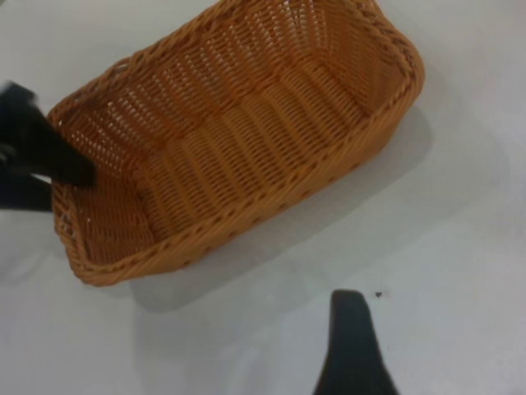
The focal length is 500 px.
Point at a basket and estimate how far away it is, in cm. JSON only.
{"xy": [238, 140], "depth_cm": 45.2}
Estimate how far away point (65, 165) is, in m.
0.362
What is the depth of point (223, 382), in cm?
37.7
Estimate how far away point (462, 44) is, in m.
0.435
